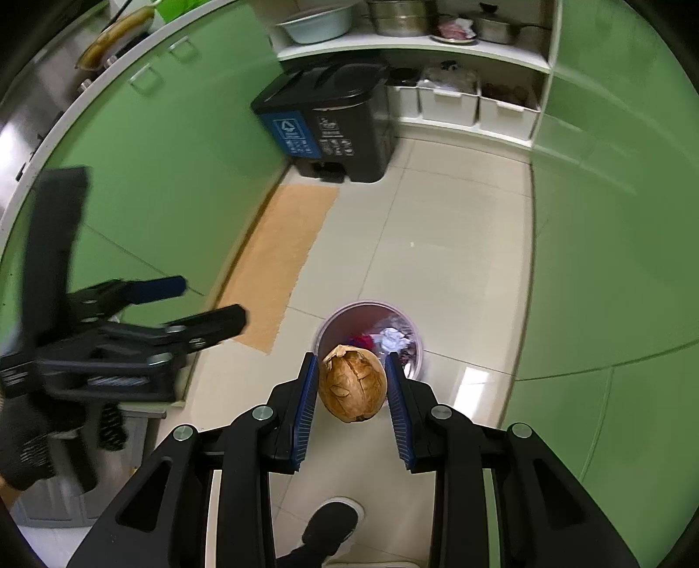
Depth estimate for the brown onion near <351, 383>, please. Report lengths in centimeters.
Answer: 11.5 cm.
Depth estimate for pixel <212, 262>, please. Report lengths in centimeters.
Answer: 78.6 cm.
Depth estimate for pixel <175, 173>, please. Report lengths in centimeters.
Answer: 54.3 cm.
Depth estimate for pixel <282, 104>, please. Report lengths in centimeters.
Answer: 60.7 cm.
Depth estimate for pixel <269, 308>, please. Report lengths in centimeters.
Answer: 80.6 cm.
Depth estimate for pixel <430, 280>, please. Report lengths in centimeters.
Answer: 71.7 cm.
